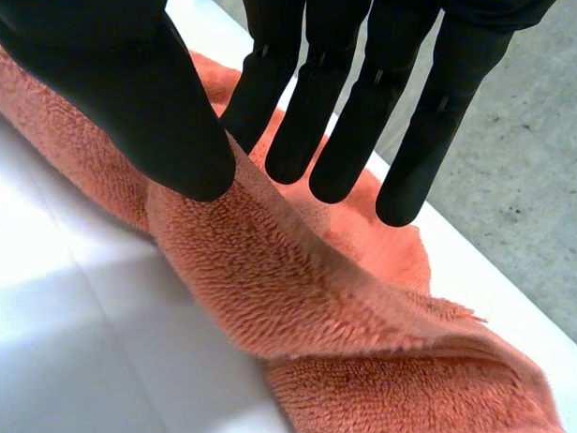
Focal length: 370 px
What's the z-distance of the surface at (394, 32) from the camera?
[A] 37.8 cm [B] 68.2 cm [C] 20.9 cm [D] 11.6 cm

[D] 11.6 cm

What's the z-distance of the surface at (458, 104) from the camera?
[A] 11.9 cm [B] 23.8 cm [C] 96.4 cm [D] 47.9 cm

[A] 11.9 cm

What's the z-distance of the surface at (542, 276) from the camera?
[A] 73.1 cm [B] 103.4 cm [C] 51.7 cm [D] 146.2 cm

[C] 51.7 cm

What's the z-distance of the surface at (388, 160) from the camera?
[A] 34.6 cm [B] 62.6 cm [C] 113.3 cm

[B] 62.6 cm

